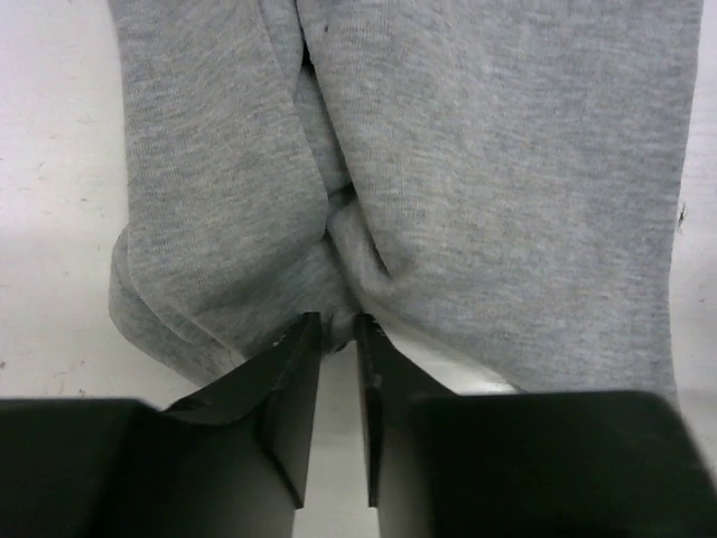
grey T-shirt position in the image: <504, 168>
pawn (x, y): No pawn in this image.
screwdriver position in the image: Not found.
